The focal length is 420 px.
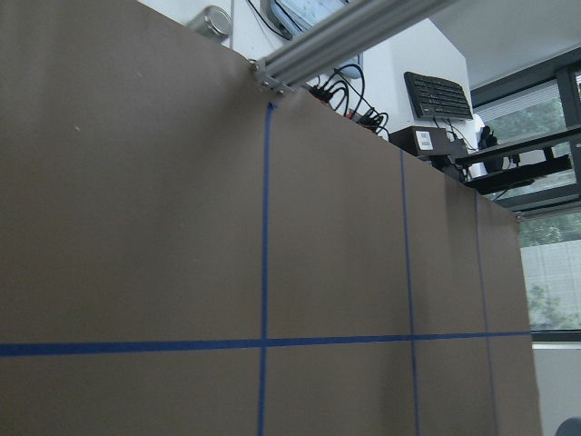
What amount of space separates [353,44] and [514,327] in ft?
3.131

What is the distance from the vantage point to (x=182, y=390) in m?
0.443

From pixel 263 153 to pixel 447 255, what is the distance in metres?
0.557

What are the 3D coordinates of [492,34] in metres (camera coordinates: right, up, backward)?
(1.400, 1.288, -2.912)

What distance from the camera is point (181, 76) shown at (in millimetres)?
509

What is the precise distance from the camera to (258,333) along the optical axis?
0.539 meters

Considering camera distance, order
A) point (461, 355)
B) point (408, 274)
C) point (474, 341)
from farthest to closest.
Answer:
point (474, 341) → point (461, 355) → point (408, 274)

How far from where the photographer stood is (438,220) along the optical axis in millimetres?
952

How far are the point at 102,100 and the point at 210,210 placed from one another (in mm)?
168

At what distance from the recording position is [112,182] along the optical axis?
1.367ft

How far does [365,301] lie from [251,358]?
10.09 inches

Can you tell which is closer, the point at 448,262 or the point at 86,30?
the point at 86,30

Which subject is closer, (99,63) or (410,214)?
(99,63)

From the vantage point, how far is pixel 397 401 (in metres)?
0.736

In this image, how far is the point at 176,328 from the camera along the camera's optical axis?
45.1 cm

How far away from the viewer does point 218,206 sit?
523mm

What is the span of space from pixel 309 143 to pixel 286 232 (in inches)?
6.25

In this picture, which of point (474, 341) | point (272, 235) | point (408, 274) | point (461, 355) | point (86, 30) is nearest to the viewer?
point (86, 30)

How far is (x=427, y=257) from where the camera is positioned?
0.886m

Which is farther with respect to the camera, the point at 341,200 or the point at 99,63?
the point at 341,200

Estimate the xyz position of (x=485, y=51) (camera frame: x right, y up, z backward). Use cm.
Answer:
(143.5, 124.2, -309.9)

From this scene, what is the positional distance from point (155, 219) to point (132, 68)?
16.5cm

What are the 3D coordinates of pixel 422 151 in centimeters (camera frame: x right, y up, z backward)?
(32.1, 16.7, -102.4)
